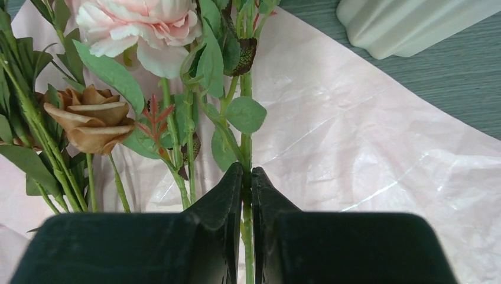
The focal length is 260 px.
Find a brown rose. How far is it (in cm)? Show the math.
Location: (94, 121)
Edge pixels: (72, 89), (115, 144)
Size in pixels = sqrt((115 - 72)**2 + (144 - 89)**2) = 70 px
Actual size ~ 4.0 cm
Depth = focal length * actual size / size in pixels = 260 * 4.0 / 70 = 14.9 cm
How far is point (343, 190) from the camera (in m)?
0.20
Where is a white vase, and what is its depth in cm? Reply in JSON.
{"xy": [393, 26], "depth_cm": 15.3}
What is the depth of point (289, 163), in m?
0.20
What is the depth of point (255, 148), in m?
0.20
